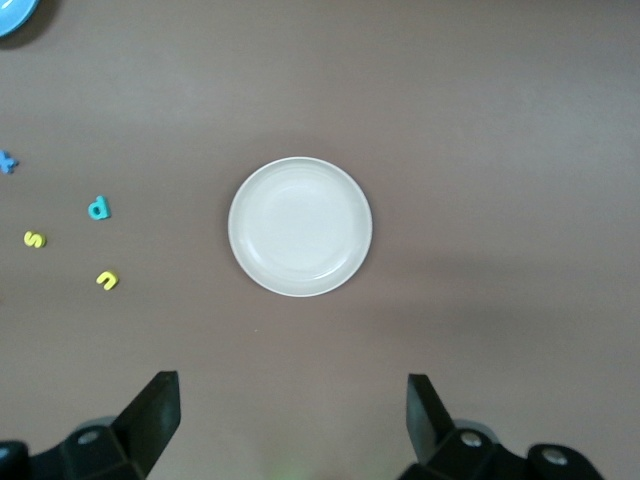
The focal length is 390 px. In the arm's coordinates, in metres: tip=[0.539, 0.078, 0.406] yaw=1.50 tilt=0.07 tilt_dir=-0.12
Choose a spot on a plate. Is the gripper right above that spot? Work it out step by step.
Plate: at (301, 224)
Going straight down, the gripper lands at: (313, 232)
Offset right in the image: about -0.016 m
Offset up in the image: about 0.012 m
Image right, in the arm's axes = (cos(yaw), sin(yaw)) = (cos(1.50), sin(1.50)) = (0.071, 0.997)
Image up, in the arm's axes = (-sin(yaw), cos(yaw)) = (-0.997, 0.071)
Move = offset right * image right + offset up * image up = -0.016 * (0.071, 0.997) + 0.012 * (-0.997, 0.071) = (-0.013, -0.015) m
New position = tip + move = (0.539, 0.078) + (-0.013, -0.015) = (0.526, 0.063) m
Length of the move = sqrt((-0.013)^2 + (-0.015)^2) = 0.01985 m
Lined up (within 0.02 m)? 0.01985 < 0.02, so yes
